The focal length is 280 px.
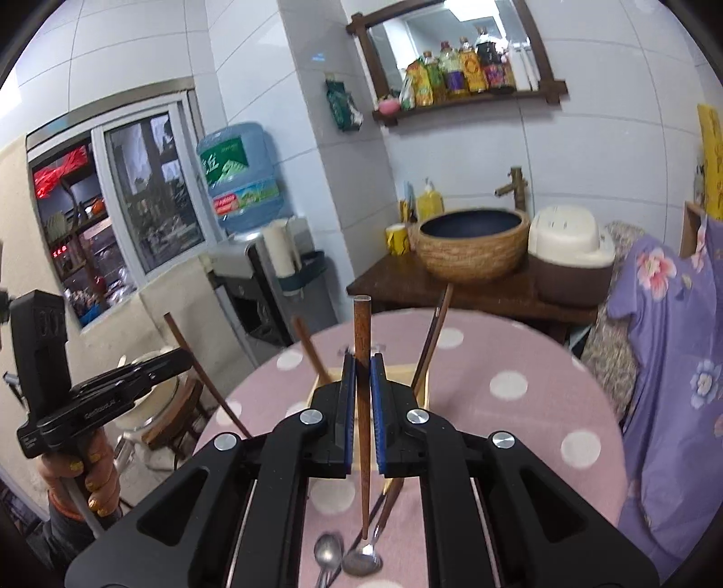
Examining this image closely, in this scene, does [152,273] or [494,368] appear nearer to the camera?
[494,368]

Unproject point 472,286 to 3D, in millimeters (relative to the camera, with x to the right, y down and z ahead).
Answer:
(312, -15, 748)

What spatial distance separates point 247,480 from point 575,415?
1.554 feet

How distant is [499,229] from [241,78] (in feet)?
3.833

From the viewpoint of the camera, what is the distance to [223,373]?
3.618ft

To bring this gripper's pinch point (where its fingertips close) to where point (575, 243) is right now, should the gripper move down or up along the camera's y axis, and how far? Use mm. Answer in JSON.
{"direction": "up", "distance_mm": 138}

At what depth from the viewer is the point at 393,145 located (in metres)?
1.071

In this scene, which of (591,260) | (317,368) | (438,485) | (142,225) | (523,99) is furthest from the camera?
(142,225)

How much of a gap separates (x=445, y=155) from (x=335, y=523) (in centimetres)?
115.8

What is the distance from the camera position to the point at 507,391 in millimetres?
413

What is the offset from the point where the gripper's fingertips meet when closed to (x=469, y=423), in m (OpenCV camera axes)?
(0.170, 0.173, 0.255)

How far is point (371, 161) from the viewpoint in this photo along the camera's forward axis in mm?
1032

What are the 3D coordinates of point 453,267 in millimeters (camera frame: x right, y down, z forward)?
(248, -66, 733)

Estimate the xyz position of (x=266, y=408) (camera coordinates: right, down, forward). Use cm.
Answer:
(-20.1, 24.5, 52.3)

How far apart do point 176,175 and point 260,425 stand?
1.072m

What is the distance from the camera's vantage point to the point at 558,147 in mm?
694

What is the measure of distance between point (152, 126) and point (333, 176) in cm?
88.5

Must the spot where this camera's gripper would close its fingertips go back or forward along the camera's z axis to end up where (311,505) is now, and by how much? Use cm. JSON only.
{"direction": "forward", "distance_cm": 18.6}

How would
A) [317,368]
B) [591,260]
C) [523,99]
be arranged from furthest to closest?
[523,99] → [591,260] → [317,368]

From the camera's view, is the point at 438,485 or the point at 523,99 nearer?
the point at 438,485

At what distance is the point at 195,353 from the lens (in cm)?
99.8

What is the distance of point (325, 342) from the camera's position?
0.696m

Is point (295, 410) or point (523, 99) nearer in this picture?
point (295, 410)

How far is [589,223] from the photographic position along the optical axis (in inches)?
18.92

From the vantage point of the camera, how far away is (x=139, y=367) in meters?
0.158

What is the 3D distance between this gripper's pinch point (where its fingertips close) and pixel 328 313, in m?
1.046

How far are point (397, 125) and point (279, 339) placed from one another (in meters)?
0.989
